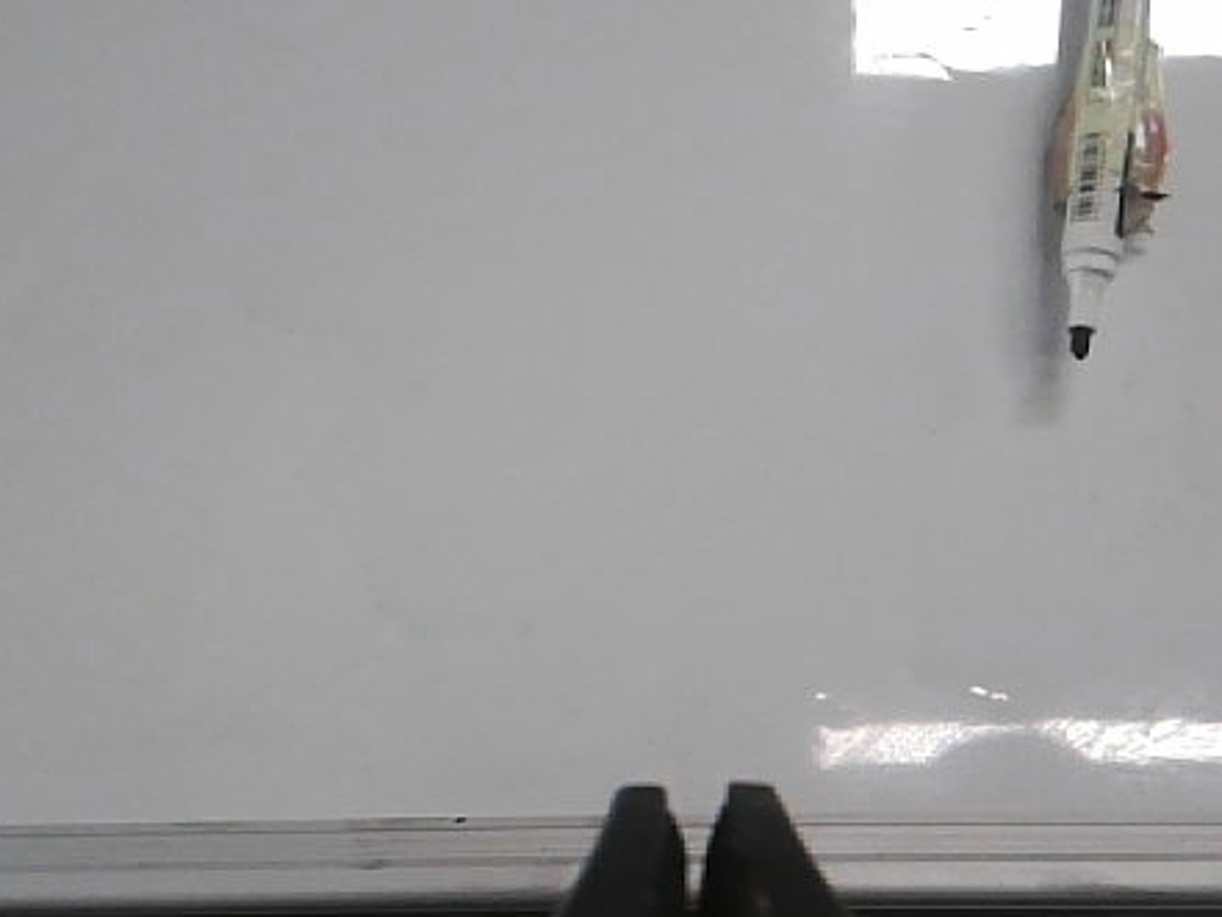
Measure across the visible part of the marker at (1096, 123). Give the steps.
Real size ≈ 2.7 cm
Endpoints: (1059, 123), (1162, 123)
Size in pixels = 1162 − 1059 = 103 px
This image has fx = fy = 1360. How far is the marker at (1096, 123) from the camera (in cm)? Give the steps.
Depth = focal length × real size ÷ size in pixels = 1360 × 2.7 ÷ 103 = 35.7 cm
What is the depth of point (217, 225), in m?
0.365
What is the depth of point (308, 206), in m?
0.366
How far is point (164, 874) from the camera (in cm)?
32.3
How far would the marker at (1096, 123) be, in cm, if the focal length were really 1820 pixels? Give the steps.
Depth = focal length × real size ÷ size in pixels = 1820 × 2.7 ÷ 103 = 47.7 cm
